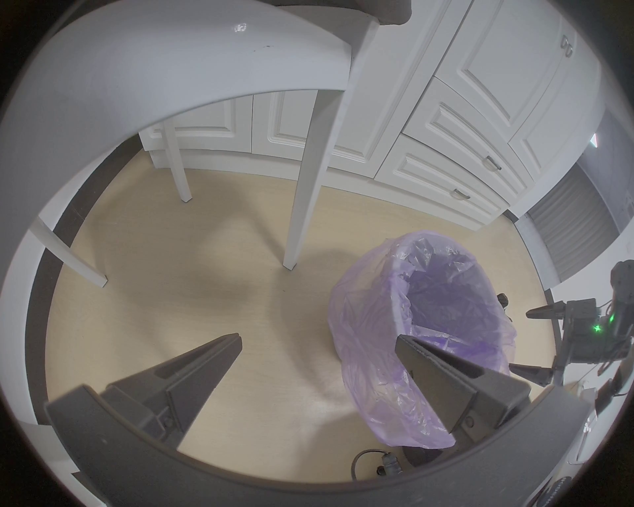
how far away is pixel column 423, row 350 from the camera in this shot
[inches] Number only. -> 2.7
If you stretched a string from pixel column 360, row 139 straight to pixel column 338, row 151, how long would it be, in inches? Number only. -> 2.8
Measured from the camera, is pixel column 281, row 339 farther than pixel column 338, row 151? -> no
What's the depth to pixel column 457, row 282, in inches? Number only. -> 8.6
